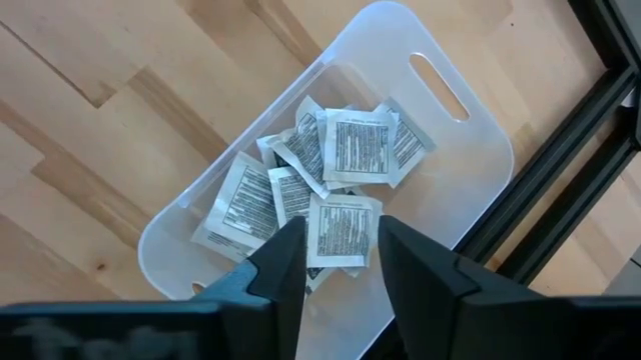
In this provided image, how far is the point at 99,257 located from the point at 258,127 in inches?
5.59

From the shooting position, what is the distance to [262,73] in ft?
0.784

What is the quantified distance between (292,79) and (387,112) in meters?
0.078

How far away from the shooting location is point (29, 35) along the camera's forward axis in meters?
0.200

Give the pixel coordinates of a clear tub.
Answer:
[471, 130]

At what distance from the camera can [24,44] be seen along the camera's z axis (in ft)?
0.657

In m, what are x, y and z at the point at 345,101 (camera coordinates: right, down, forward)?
(0.020, -0.060, 0.256)

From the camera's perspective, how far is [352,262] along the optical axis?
0.242 metres

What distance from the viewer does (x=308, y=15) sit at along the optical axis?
0.243 meters

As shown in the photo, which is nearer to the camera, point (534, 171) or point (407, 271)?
point (407, 271)

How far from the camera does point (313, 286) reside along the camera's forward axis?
0.249 m

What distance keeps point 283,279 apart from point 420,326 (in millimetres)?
36

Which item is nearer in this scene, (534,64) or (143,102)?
(143,102)

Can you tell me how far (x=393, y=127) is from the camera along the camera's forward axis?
0.239 metres

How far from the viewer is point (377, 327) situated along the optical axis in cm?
19.6

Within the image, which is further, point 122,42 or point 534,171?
point 534,171

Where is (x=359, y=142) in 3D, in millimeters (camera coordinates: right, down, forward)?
(29, -26, 234)

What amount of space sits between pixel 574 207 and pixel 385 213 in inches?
7.56
